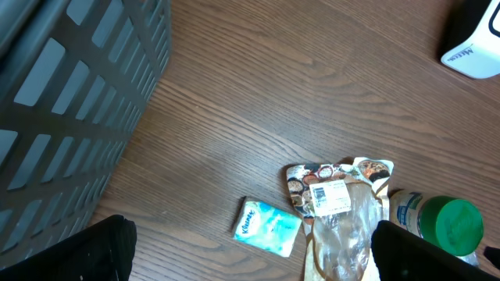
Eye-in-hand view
**Question:** Does the TCP fall short of the glossy teal tissue pack at pixel (266, 226) after 6.6 cm along its heading? Return a boolean.
**Answer:** True

**Question:** How far must I push the gripper forward so the fingertips line up with the grey slatted basket at pixel (80, 58), in cm?
**Answer:** 5.3 cm.

**Question:** Is the green-lidded jar at pixel (441, 218) less than 55 cm from where the fingers end? Return a boolean.
**Answer:** True

**Question:** Give the lateral move that would center the gripper on the grey slatted basket at pixel (80, 58). Use cm.
**Answer:** 8.0 cm to the left.

**Question:** What's the horizontal offset of the glossy teal tissue pack at pixel (266, 226) from the tool tip in this view, in cm?
**Answer:** 2.0 cm to the right.

